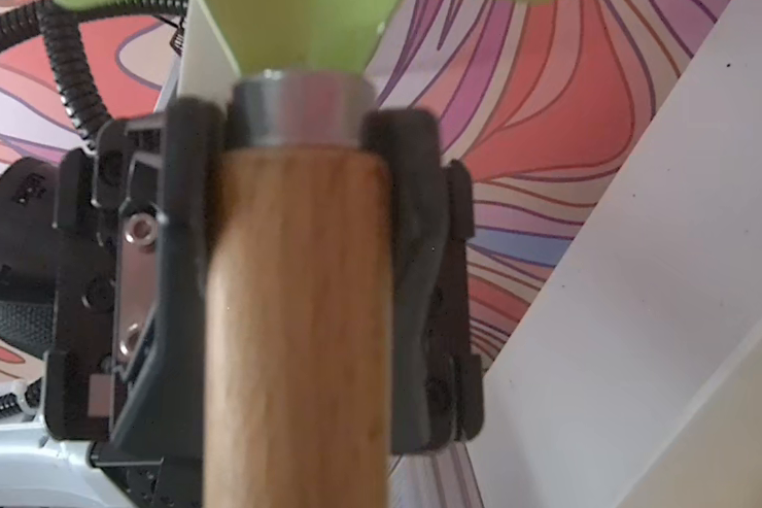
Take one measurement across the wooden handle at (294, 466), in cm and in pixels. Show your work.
Actual size ≈ 2.1 cm
Edge pixels: (203, 466), (387, 468)
Size in pixels = sqrt((387 - 203)^2 + (468 - 466)^2) = 184 px
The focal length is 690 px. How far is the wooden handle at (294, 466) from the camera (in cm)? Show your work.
Distance from the camera = focal length * actual size / size in pixels = 690 * 2.1 / 184 = 7.9 cm
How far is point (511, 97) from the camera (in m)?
0.64
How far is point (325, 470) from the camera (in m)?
0.08
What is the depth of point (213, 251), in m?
0.08
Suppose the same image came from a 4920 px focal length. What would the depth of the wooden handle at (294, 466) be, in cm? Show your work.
Distance from the camera = focal length * actual size / size in pixels = 4920 * 2.1 / 184 = 56.2 cm
